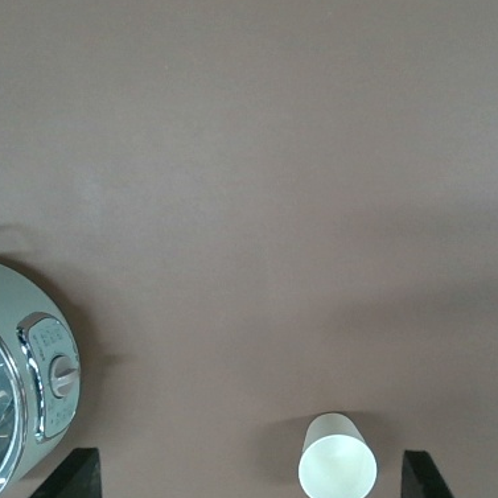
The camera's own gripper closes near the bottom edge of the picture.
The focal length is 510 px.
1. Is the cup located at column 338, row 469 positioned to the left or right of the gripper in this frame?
Going by the photo, right.
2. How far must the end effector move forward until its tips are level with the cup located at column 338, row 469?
Estimated 346mm.
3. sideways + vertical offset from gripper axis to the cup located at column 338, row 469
Move 67mm right and 158mm down.
